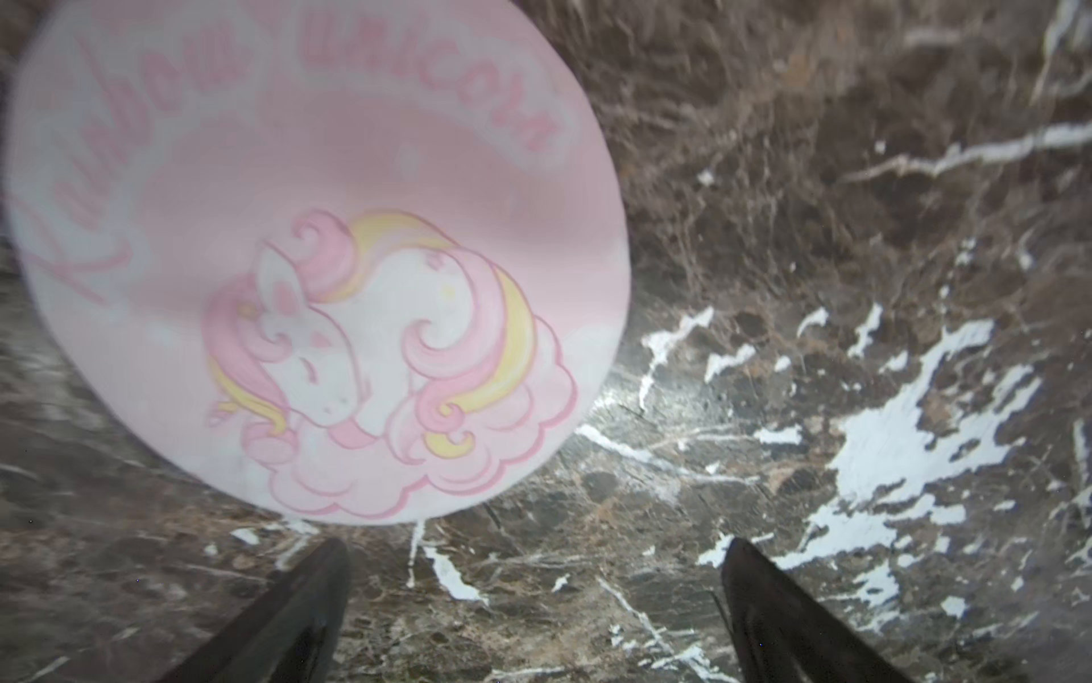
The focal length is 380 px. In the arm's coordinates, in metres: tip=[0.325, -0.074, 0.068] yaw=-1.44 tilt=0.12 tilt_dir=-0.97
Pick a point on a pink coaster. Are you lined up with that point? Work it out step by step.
Pink coaster: at (316, 205)
Going straight down, the gripper lands at: (520, 417)
Gap right in the image ≈ -0.058 m
Gap up in the image ≈ 0.074 m
Image right, in the arm's axes = (cos(yaw), sin(yaw)) = (cos(-1.44), sin(-1.44)) = (0.130, -0.991)
Image up, in the arm's axes = (-sin(yaw), cos(yaw)) = (0.991, 0.130)
Move = gap right × image right + gap up × image up = -0.058 × (0.130, -0.991) + 0.074 × (0.991, 0.130) = (0.066, 0.067) m
Goal = tip + move = (0.325, -0.074) + (0.066, 0.067) = (0.391, -0.007) m
Distance to move = √(0.066² + 0.067²) = 0.094 m
Lined up (within 0.02 m)? 0.094 ≥ 0.02, so no
